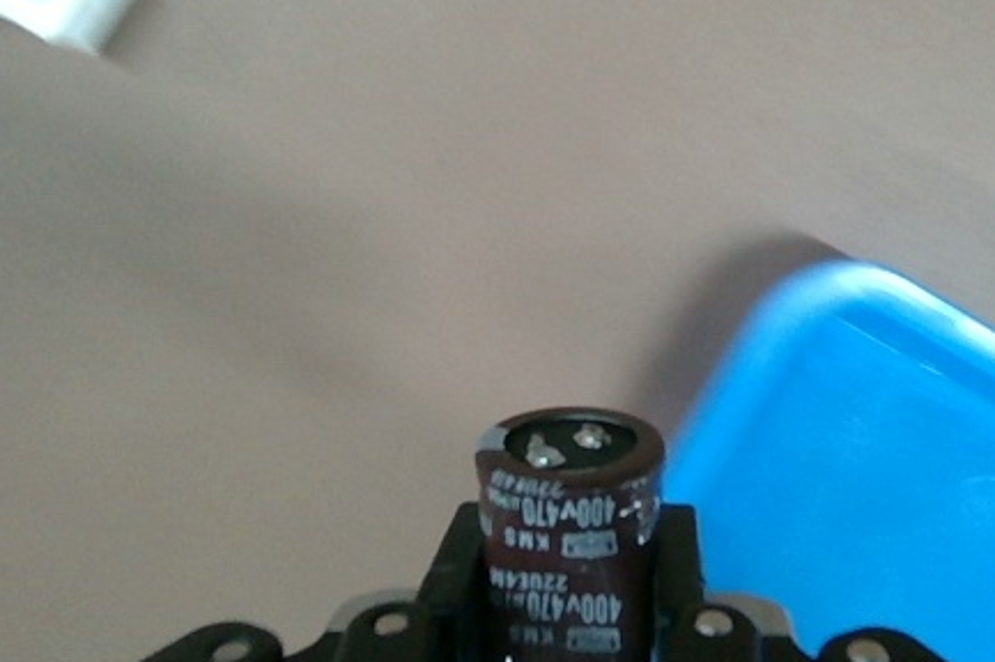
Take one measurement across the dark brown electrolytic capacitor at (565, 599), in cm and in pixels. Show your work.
Physical size ≈ 2.4 cm
Opposite edges: (490, 599), (649, 599)
Apparent size = 649 − 490 = 159 px
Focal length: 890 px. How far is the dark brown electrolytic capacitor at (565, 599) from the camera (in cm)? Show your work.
Distance from the camera = focal length × physical size / apparent size = 890 × 2.4 / 159 = 13.4 cm
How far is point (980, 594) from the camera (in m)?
0.34
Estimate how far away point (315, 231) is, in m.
0.29
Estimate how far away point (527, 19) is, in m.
0.29
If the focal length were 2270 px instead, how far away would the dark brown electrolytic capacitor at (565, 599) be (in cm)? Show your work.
Distance from the camera = focal length × physical size / apparent size = 2270 × 2.4 / 159 = 34.3 cm
